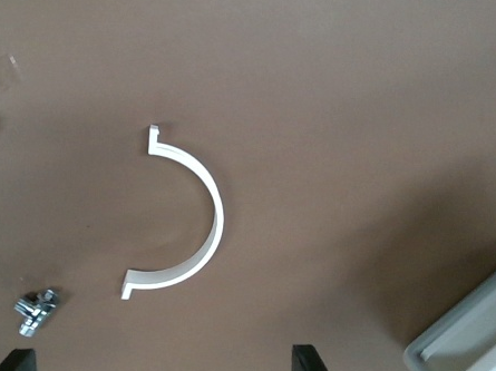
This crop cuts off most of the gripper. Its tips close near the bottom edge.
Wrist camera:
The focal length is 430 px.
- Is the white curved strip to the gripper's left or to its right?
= left
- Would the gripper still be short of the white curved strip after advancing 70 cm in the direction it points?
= Nope
